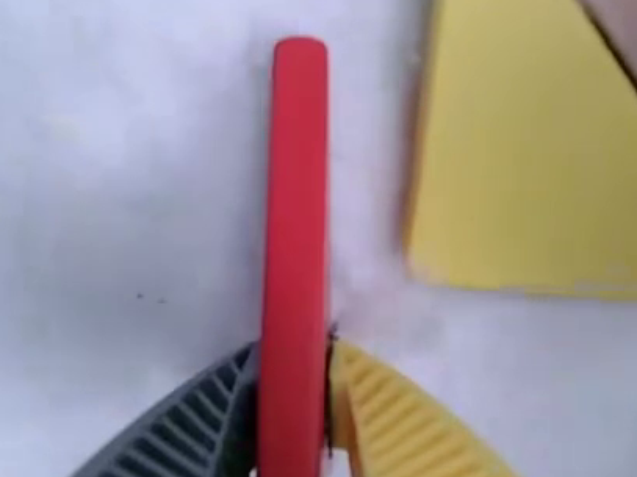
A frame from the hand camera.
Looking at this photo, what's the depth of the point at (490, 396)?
148 millimetres
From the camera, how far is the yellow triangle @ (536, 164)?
118 millimetres
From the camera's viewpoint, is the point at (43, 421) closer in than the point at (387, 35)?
no
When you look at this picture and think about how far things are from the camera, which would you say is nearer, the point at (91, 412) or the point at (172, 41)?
the point at (172, 41)
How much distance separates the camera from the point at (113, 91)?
119 millimetres
